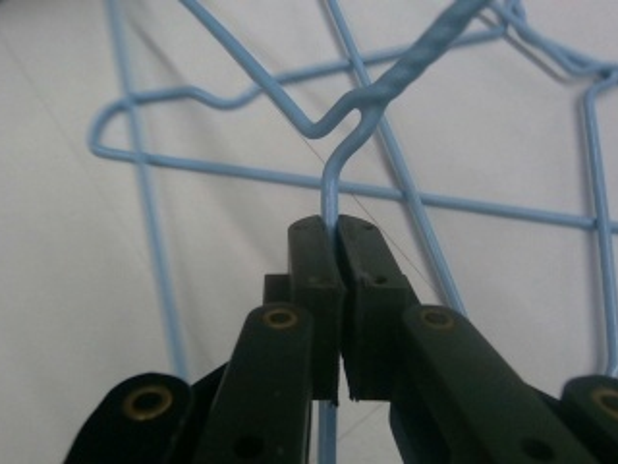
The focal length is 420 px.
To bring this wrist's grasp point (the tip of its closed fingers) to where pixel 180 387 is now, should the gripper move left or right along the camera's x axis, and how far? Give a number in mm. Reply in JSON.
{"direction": "left", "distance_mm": 22}

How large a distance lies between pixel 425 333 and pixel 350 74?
0.568ft

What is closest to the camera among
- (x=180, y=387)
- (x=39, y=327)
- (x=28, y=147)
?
(x=180, y=387)

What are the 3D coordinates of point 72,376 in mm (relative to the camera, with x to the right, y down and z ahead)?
(-96, 58, 165)

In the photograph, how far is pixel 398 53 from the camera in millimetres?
215

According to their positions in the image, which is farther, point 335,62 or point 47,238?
point 335,62

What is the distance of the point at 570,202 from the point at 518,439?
17.7 cm

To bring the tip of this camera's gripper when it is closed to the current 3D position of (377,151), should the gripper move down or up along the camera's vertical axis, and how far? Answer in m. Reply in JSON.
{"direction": "up", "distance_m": 0.044}

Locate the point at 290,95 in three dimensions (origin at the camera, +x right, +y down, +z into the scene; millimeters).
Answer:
(-9, -68, 208)

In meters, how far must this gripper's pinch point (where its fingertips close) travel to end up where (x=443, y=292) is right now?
0.087

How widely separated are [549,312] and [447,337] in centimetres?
13.6

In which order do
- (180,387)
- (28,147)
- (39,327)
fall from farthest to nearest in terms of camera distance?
1. (28,147)
2. (39,327)
3. (180,387)

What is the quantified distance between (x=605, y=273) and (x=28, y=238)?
253 mm

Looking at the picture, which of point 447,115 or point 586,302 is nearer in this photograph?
point 586,302

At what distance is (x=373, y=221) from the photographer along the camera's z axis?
0.189m

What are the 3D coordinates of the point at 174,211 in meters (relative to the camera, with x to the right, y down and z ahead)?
(-0.061, -0.009, 0.188)

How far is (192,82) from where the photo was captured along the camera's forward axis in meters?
0.209

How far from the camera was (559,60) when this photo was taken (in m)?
0.214

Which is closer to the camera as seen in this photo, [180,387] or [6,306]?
[180,387]

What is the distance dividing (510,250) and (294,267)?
0.136 meters

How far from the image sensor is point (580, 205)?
0.193 metres

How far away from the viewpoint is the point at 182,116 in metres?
0.203

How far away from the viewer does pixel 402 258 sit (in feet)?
0.602

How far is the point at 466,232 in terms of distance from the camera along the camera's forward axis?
0.188 meters

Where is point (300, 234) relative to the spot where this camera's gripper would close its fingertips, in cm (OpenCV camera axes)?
(-0.6, -0.6, -1.5)

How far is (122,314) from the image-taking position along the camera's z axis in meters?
0.174

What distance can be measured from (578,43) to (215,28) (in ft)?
0.615
